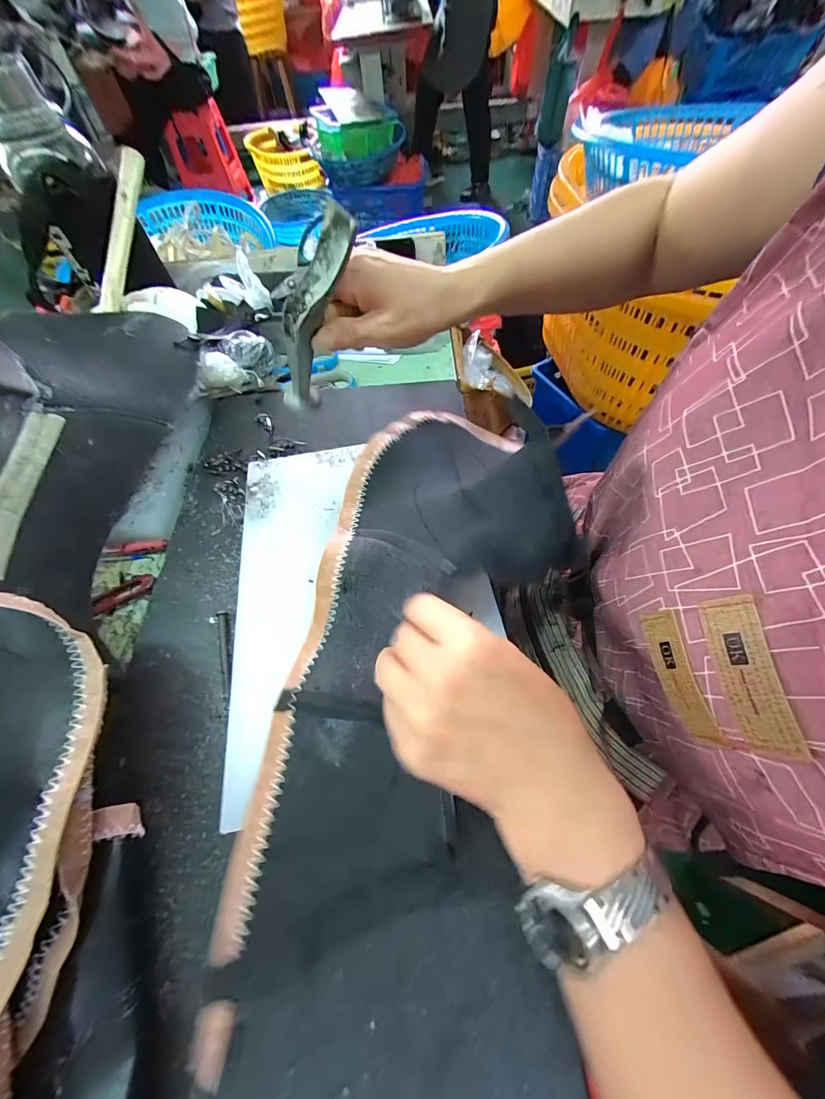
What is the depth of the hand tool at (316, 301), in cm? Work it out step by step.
Edge pixels: (337, 202), (289, 403)
True span parallel to the image plane ≈ 15.0 cm
Span in pixels = sqrt((337 - 289)^2 + (403 - 202)^2) = 207 px
Focal length ≈ 360 px
Depth = focal length * true span / span in pixels = 360 * 15.0 / 207 = 26.1 cm
